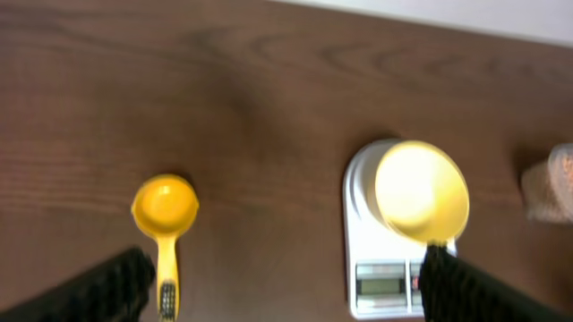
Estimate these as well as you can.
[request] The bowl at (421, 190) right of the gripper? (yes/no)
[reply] Yes.
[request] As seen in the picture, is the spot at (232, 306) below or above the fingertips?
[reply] Below.
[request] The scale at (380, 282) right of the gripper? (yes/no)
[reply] Yes.
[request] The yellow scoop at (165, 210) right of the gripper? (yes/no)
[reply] No.
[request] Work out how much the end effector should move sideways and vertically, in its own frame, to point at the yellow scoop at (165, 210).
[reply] 14.1 centimetres left, 12.5 centimetres down.
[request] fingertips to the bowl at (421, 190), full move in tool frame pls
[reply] 17.2 centimetres right, 12.7 centimetres down, 25.1 centimetres forward.
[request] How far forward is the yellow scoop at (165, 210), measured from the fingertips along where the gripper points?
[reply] Approximately 20.2 centimetres.
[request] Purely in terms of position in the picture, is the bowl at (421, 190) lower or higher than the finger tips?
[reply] Higher.
